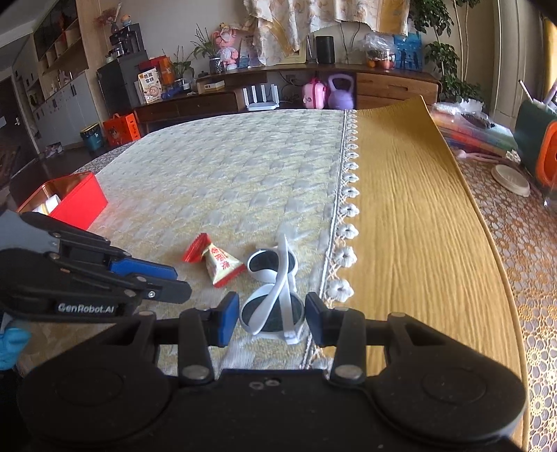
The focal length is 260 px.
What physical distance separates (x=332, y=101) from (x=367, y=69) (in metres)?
0.33

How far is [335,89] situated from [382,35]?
525 mm

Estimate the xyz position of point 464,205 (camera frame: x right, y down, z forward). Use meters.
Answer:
(0.238, -0.041, 0.258)

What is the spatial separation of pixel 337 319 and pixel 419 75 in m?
1.69

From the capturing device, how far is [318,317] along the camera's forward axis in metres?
0.10

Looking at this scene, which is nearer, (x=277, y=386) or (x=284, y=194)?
(x=277, y=386)

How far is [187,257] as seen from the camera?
22.6 cm

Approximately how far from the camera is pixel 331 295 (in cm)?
19.6

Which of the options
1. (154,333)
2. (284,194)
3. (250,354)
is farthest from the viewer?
(284,194)

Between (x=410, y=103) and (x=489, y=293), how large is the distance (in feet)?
1.46

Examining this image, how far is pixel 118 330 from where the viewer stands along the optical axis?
72mm

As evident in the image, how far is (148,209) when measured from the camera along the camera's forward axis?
0.33 meters

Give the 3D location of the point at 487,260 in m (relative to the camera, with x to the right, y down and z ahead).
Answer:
(0.216, 0.022, 0.194)

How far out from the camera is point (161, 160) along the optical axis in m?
0.45

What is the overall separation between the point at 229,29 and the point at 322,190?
198.2 cm

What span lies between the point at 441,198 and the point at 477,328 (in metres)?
0.18

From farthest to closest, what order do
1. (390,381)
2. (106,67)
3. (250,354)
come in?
1. (106,67)
2. (250,354)
3. (390,381)

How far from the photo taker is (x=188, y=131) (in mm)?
554

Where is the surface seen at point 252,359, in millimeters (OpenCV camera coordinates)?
(-14, 84, 165)

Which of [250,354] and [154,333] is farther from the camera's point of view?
[250,354]

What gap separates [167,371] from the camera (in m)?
0.16

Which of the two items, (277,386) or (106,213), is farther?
(106,213)

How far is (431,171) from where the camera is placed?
0.32 m
